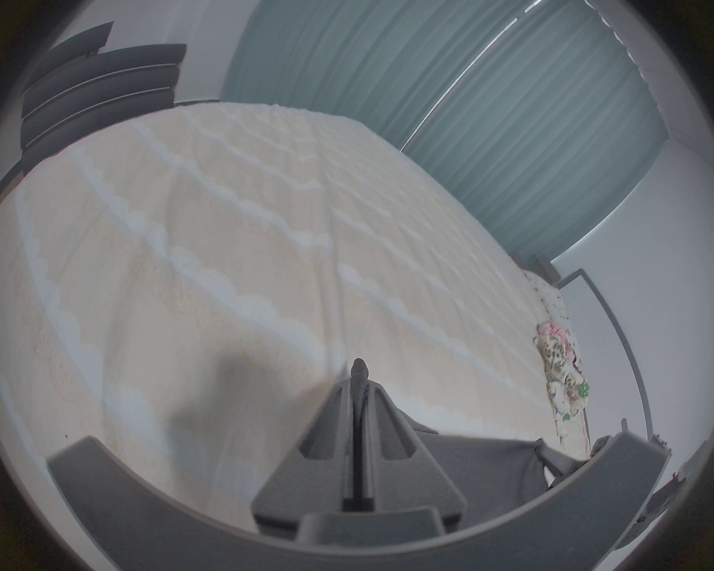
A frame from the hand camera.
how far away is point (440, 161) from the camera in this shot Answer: Approximately 116.5 centimeters.
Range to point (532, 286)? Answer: Point (532, 286) sits about 106.9 centimeters away.
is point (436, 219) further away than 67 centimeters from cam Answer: Nope.
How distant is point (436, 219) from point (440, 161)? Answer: About 112.7 centimeters.
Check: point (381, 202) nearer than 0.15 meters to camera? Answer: Nope.
